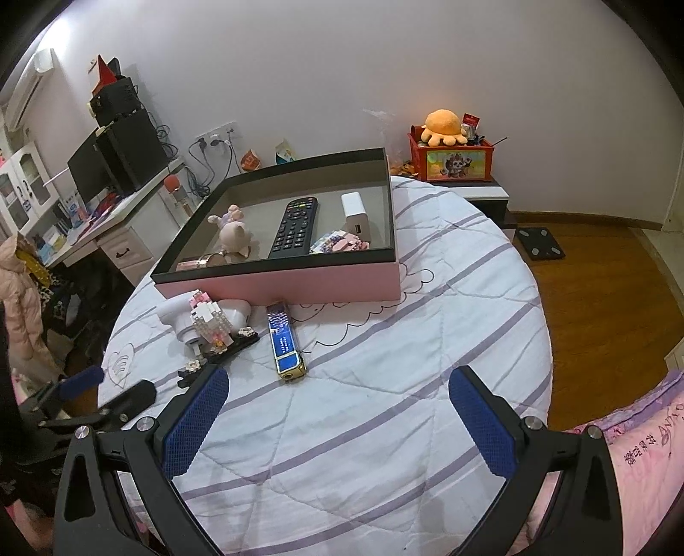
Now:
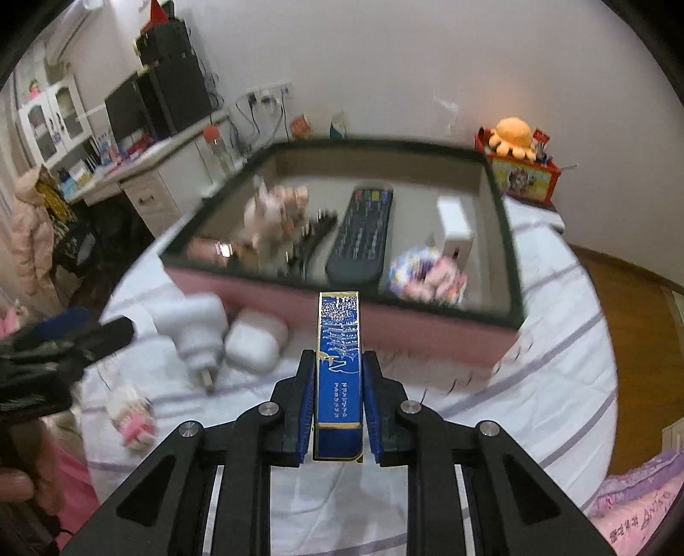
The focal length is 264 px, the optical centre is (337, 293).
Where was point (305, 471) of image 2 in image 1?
[268, 396]
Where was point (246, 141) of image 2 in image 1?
[204, 183]
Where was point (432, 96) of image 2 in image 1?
[362, 108]
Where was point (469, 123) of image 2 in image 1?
[401, 125]
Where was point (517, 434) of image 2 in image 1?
[428, 342]
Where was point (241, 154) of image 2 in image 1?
[201, 196]
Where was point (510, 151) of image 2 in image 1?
[441, 140]
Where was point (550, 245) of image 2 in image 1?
[452, 205]
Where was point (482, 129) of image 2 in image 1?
[413, 127]
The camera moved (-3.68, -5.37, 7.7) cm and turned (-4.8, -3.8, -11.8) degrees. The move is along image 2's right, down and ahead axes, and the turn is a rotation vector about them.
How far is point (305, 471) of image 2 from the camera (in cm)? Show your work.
In image 1: (268, 396)
Lens distortion: too large to triangulate
Depth ~ 13.5 cm
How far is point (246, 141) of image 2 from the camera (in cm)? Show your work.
In image 1: (204, 183)
Lens distortion: too large to triangulate
Depth ~ 113.1 cm
